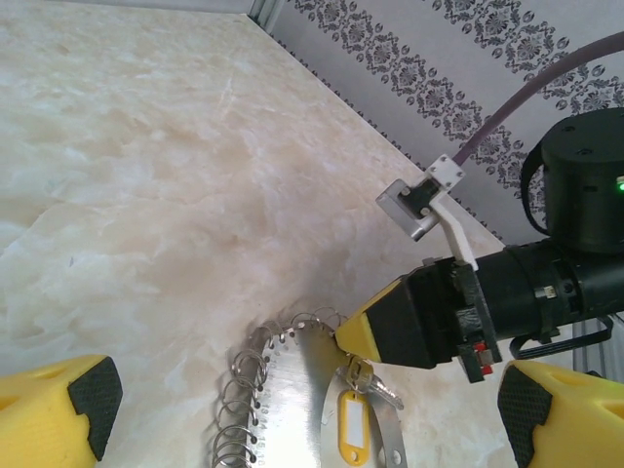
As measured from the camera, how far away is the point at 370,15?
0.64 meters

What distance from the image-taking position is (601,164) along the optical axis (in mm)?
180

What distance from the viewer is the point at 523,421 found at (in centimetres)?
8.5

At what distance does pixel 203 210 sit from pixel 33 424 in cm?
26.9

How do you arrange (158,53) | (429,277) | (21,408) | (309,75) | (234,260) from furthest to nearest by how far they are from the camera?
1. (309,75)
2. (158,53)
3. (234,260)
4. (429,277)
5. (21,408)

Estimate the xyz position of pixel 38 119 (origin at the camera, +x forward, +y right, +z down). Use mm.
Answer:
(302, -212, -94)

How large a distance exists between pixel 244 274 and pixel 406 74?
20.01 inches

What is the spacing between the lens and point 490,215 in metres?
0.66

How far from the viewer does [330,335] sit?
0.30m

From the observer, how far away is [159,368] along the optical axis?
0.23m

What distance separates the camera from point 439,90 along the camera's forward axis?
2.065ft

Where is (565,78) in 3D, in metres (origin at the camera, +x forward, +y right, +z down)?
(0.537, 0.368, -0.225)

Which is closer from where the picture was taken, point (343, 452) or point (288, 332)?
point (343, 452)

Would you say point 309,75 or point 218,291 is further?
point 309,75

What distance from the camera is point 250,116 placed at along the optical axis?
1.504ft

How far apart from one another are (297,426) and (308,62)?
0.67m

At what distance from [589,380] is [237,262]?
25.8cm
